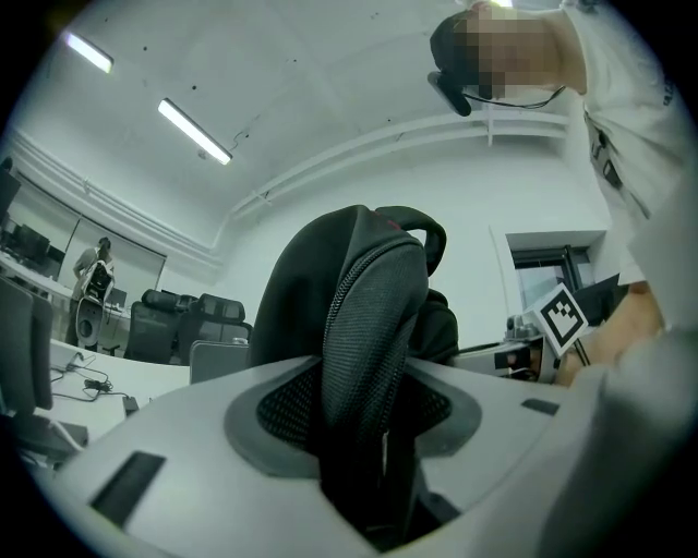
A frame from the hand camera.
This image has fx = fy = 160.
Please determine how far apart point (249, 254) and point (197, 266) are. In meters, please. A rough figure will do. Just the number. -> 1.0
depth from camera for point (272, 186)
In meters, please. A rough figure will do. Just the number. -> 1.8
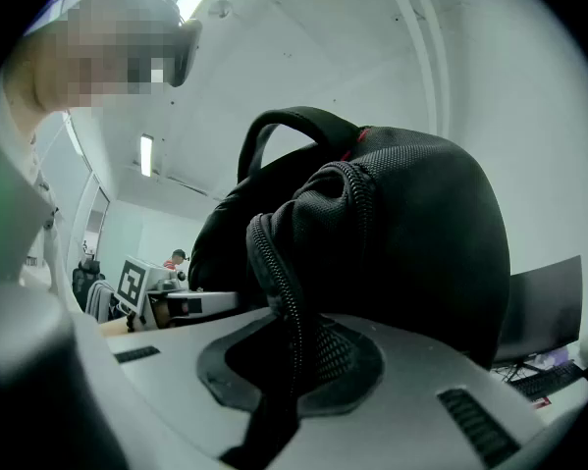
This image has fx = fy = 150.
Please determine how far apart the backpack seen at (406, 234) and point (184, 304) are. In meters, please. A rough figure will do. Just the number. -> 0.2
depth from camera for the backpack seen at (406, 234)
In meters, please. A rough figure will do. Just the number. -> 0.1
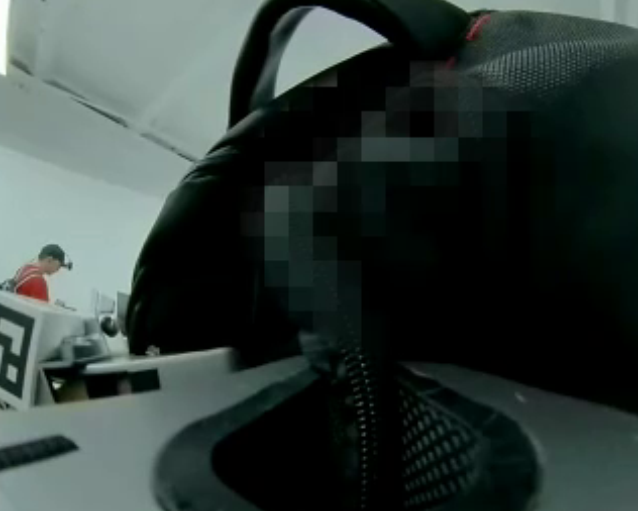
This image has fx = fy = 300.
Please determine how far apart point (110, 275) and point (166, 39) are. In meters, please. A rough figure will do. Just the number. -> 2.5
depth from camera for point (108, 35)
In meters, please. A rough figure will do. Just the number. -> 2.0
